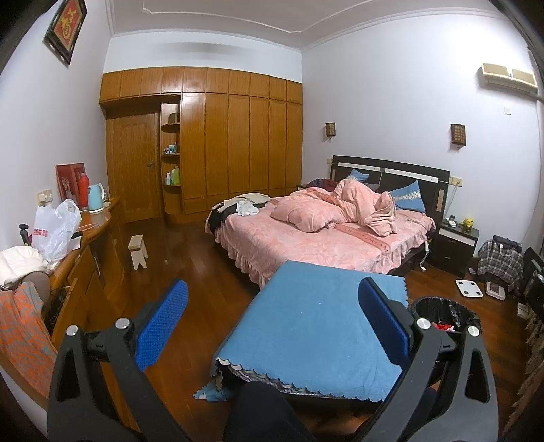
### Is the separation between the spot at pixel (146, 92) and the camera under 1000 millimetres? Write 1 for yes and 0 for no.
0

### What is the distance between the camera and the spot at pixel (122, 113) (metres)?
2.529 metres

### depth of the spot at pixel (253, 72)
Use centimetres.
304.7 centimetres

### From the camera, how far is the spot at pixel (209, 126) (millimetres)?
2966 millimetres

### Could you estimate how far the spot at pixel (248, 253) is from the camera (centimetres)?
155.8 centimetres

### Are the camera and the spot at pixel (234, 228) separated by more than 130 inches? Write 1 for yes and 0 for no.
0

